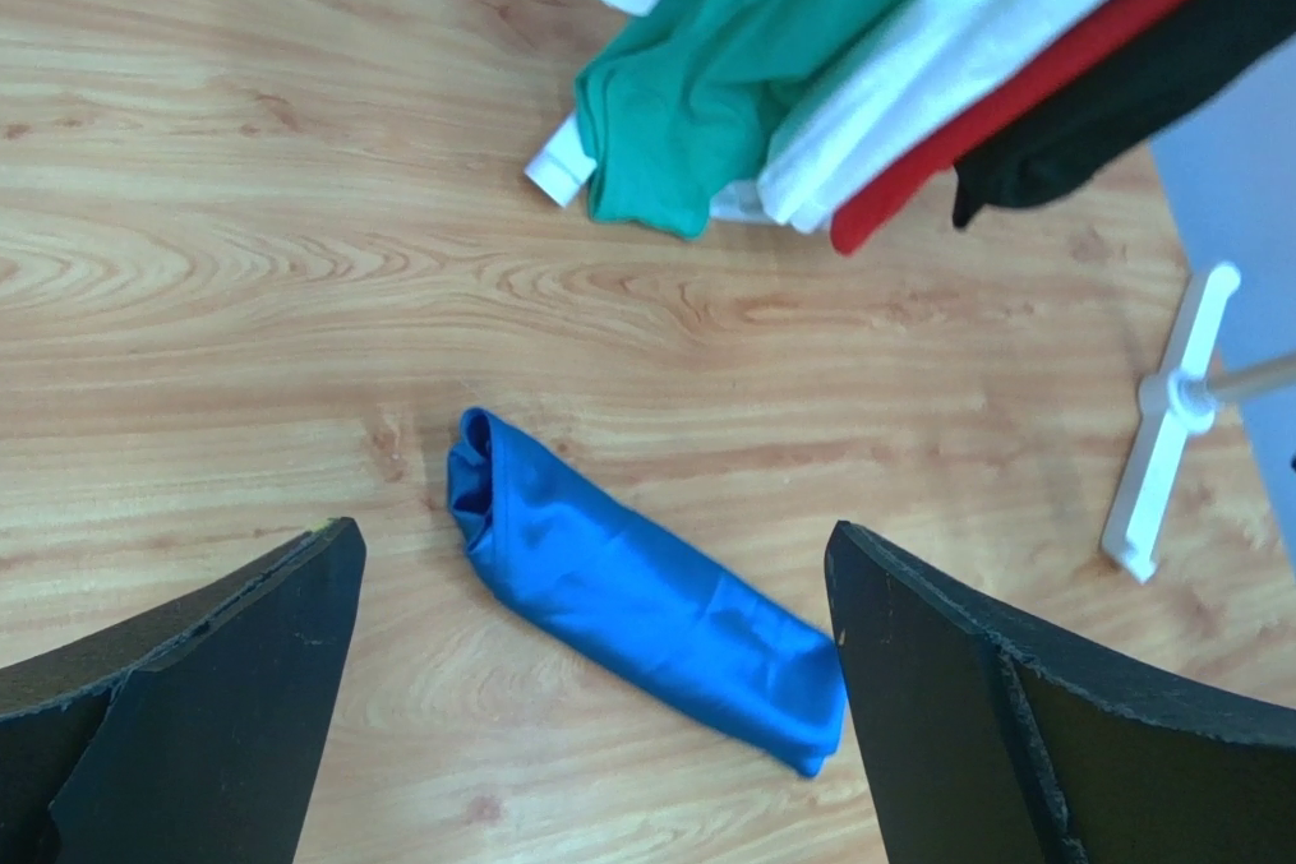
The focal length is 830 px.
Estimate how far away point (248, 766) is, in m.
0.101
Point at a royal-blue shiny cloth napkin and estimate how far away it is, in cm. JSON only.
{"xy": [612, 585], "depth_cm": 38.4}
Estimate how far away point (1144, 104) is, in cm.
36.2
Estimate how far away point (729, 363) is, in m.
0.502
